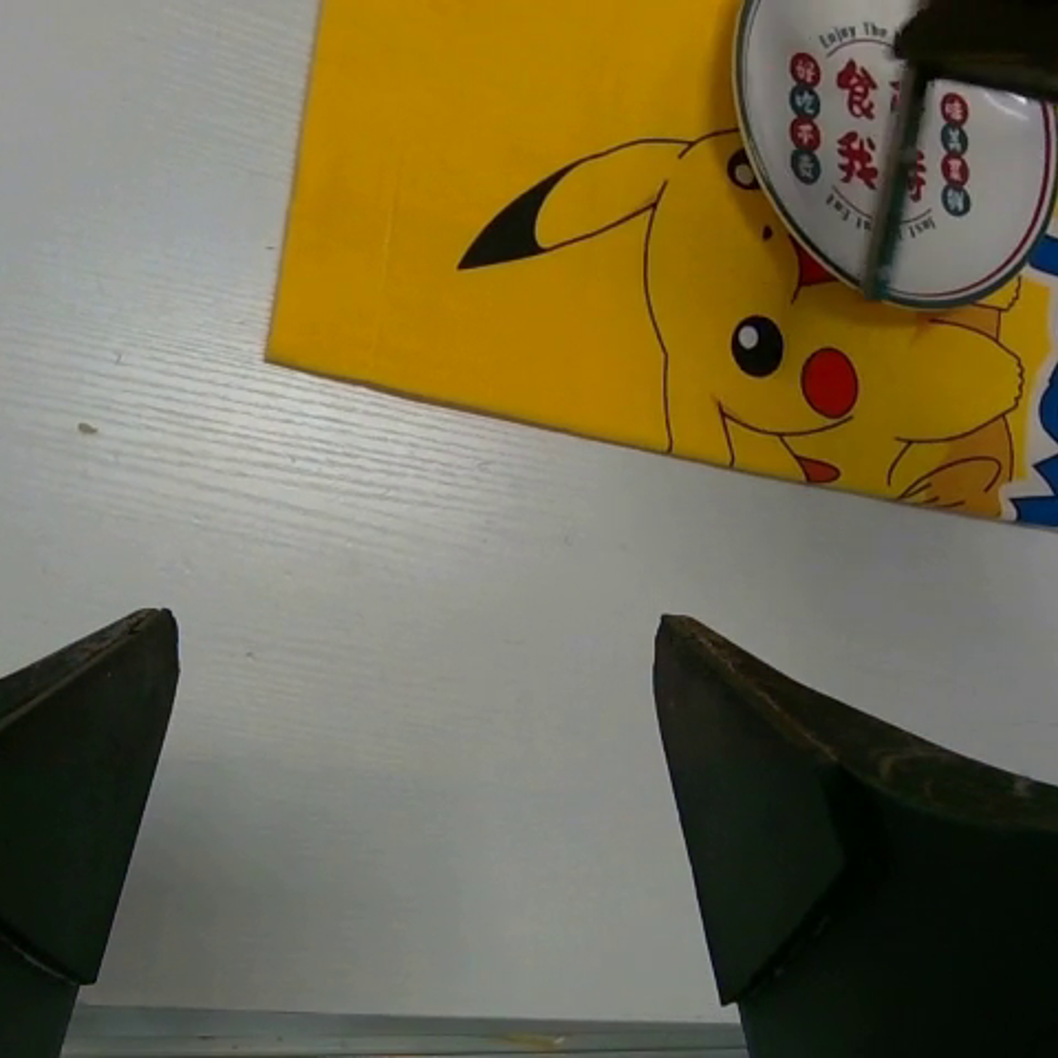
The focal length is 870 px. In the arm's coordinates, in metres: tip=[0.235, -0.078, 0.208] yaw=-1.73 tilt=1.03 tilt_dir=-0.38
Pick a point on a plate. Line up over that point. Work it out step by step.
Plate: at (818, 67)
Spot straight below the gripper: (260, 630)
Offset right in the image ≈ 0.264 m
Offset up in the image ≈ 0.278 m
Image right, in the arm's axes = (cos(yaw), sin(yaw)) = (cos(-1.73), sin(-1.73)) = (-0.159, -0.987)
Image up, in the arm's axes = (-sin(yaw), cos(yaw)) = (0.987, -0.159)
Move = offset right * image right + offset up * image up = 0.264 * (-0.159, -0.987) + 0.278 * (0.987, -0.159) = (0.232, -0.305) m
New position = tip + move = (0.235, -0.078) + (0.232, -0.305) = (0.467, -0.383) m
Length of the move = sqrt(0.232^2 + (-0.305)^2) = 0.383 m
Lined up before the move (within 0.02 m)? 0.383 >= 0.02, so no
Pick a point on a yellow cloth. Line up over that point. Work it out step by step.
Yellow cloth: at (530, 241)
Spot straight below the gripper: (260, 630)
Offset right in the image ≈ 0.111 m
Offset up in the image ≈ 0.169 m
Image right, in the arm's axes = (cos(yaw), sin(yaw)) = (cos(-1.73), sin(-1.73)) = (-0.159, -0.987)
Image up, in the arm's axes = (-sin(yaw), cos(yaw)) = (0.987, -0.159)
Move = offset right * image right + offset up * image up = 0.111 * (-0.159, -0.987) + 0.169 * (0.987, -0.159) = (0.149, -0.136) m
New position = tip + move = (0.235, -0.078) + (0.149, -0.136) = (0.384, -0.214) m
Length of the move = sqrt(0.149^2 + (-0.136)^2) = 0.202 m
Lined up before the move (within 0.02 m)? 0.202 >= 0.02, so no
